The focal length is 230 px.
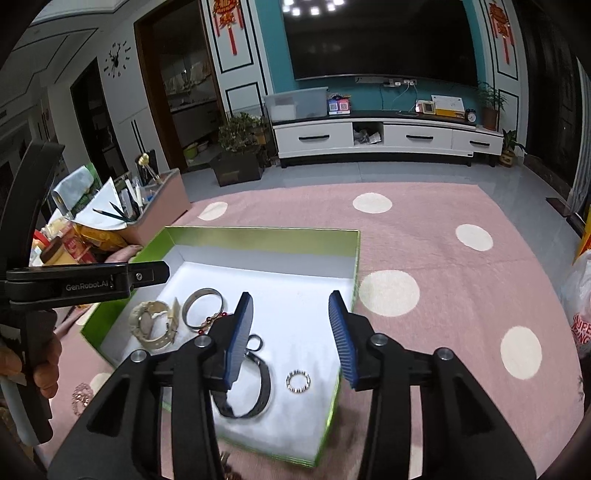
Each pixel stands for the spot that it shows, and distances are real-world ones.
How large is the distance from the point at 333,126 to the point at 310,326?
162.0 cm

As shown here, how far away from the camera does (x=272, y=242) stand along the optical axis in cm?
25.9

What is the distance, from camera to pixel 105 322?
0.20 m

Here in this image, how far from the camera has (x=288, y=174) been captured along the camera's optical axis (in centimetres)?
171.8

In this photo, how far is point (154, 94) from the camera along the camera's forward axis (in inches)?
70.91

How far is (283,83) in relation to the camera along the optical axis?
162.3 cm

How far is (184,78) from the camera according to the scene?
2949 millimetres

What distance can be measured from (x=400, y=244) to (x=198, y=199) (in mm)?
1665

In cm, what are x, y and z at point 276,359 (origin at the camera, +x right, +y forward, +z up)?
(-1.6, 19.9, -11.7)

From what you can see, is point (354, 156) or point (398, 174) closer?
point (398, 174)

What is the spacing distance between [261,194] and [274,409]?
40.2cm

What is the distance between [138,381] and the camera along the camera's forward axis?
1.94 inches

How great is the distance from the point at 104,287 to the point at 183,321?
0.538 ft

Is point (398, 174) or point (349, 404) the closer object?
point (349, 404)

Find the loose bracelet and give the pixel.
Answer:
[82,397]

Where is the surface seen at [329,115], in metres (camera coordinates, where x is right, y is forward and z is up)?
(0.280, 1.532, 0.946)

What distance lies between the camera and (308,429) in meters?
0.14
